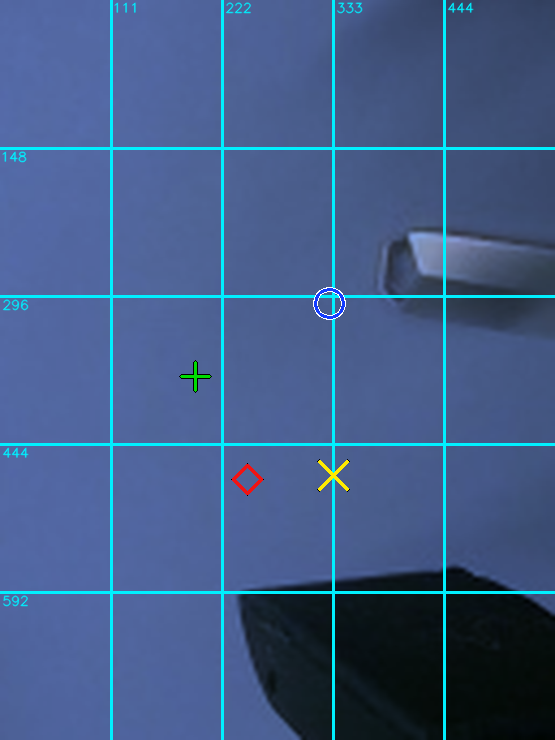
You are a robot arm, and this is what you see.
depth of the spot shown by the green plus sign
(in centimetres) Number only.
15
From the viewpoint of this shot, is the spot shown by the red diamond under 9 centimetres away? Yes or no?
No.
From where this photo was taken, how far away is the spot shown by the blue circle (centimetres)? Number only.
14
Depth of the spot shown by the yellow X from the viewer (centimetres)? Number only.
15
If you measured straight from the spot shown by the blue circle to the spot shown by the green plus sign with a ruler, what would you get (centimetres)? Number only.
3
